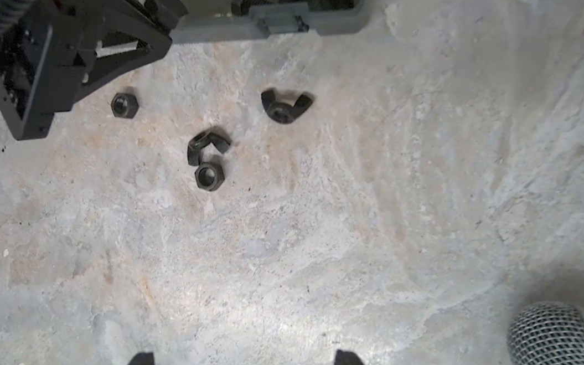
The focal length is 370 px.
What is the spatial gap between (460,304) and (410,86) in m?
0.138

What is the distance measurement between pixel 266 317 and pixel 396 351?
0.312ft

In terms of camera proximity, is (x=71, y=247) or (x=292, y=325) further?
(x=71, y=247)

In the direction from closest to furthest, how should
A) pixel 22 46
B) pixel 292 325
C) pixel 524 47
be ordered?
1. pixel 22 46
2. pixel 524 47
3. pixel 292 325

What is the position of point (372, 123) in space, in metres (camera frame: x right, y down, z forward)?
(0.055, -0.039, 0.272)

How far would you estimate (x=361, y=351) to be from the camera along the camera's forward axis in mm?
281

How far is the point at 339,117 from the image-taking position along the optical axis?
277 mm

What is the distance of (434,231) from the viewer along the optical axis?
266 millimetres

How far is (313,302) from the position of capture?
0.288 metres

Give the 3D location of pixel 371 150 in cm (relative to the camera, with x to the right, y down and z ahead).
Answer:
(5.4, -2.1, 27.3)

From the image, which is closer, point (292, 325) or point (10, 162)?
point (292, 325)

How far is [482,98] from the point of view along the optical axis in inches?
10.05

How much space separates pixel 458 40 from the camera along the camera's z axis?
0.256 m

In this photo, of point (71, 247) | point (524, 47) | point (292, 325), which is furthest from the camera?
point (71, 247)

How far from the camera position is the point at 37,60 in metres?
0.142

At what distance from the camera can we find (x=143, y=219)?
322 millimetres

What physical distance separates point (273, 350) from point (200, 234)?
0.103m

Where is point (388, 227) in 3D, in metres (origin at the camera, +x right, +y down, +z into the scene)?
(0.065, 0.029, 0.273)

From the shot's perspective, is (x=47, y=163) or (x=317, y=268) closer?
(x=317, y=268)

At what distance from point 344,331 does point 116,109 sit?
25.3 cm

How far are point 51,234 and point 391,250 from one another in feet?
1.042

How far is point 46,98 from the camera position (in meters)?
0.154

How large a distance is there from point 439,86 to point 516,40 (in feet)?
0.162
